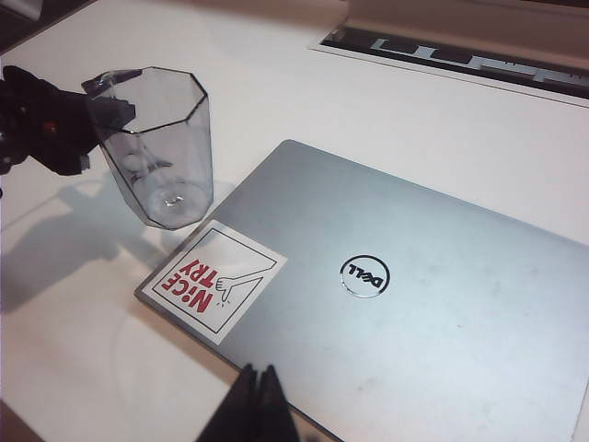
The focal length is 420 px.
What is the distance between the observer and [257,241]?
1.237 feet

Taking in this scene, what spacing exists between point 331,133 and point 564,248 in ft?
0.866

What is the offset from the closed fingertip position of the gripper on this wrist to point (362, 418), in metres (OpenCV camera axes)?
(0.050, 0.093, 0.179)

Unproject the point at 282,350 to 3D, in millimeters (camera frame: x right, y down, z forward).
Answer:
(-12, 97, 310)

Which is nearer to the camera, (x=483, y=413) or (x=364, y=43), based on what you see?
(x=483, y=413)

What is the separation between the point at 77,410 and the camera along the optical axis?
1.049ft

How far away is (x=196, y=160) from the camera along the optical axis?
0.324m

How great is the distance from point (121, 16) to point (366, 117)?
0.553m

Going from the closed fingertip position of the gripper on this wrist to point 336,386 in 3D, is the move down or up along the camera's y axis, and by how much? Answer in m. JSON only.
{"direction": "down", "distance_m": 0.078}

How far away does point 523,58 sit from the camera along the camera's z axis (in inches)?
21.45

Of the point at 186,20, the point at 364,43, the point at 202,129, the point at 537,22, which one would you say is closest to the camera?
the point at 202,129

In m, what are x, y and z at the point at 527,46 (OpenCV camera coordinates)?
(0.300, -0.228, 0.553)

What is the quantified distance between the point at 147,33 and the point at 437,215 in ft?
1.977

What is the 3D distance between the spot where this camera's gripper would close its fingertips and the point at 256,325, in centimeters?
23.5

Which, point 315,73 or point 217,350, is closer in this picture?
point 217,350

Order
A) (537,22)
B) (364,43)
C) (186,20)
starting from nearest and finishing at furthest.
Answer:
(537,22) < (364,43) < (186,20)

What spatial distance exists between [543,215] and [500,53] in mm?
283

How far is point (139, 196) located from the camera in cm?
33.6

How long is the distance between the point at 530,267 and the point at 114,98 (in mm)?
341

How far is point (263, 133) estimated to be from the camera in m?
0.507

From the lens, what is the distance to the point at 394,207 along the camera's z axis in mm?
383

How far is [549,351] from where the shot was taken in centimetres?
28.6

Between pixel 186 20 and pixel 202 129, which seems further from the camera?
pixel 186 20

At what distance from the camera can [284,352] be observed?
0.309 metres

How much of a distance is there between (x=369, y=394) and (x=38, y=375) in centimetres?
26.7

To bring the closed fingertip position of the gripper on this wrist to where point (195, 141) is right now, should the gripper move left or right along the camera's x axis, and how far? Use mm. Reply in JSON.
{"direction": "left", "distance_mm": 68}

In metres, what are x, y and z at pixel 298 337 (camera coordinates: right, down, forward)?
(-0.001, 0.088, 0.315)
